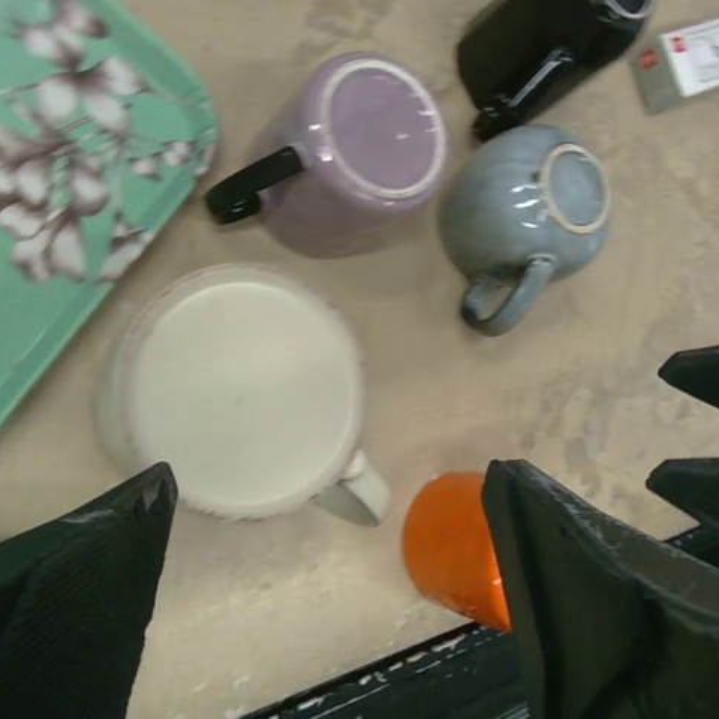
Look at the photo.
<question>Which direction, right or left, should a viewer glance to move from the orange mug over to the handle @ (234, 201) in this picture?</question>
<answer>Left</answer>
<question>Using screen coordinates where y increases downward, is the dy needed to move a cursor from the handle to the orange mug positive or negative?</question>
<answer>Positive</answer>
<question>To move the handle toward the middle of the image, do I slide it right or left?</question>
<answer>Right</answer>
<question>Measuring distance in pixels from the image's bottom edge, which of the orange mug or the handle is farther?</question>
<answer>The handle</answer>
